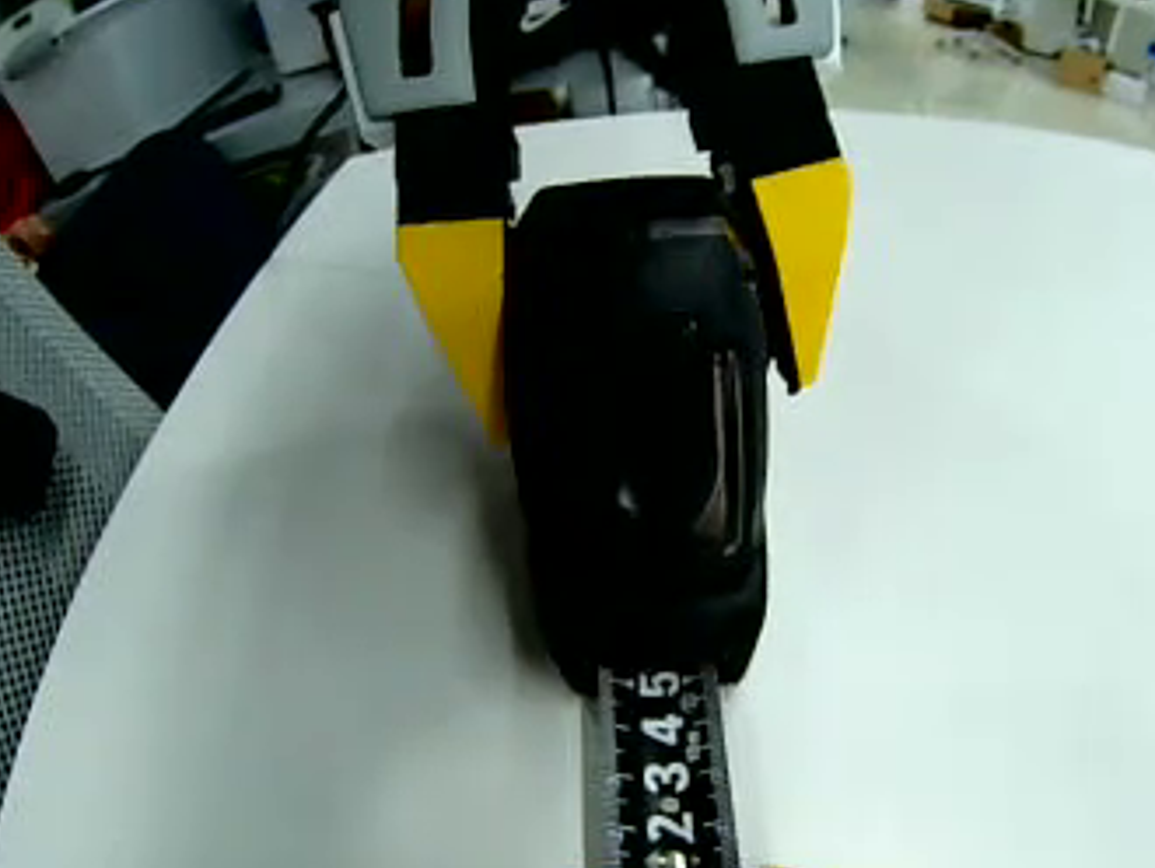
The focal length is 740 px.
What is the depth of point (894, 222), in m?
0.302
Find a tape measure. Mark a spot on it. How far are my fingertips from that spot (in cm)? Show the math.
Where the fingertips would meet: at (703, 850), depth ≈ 12.5 cm
Tape measure: at (666, 862), depth ≈ 11.6 cm
Forward = object depth − fingertip depth = 11.6 − 12.5 = -0.9 cm
Right of the fingertips ≈ -0.6 cm
Down from the fingertips ≈ -0.2 cm
Straight-line distance = √(forward² + right² + down²) = √((-0.9)² + (-0.6)² + (-0.2)²) = 1.1 cm
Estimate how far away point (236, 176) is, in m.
0.770
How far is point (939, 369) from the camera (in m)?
0.226
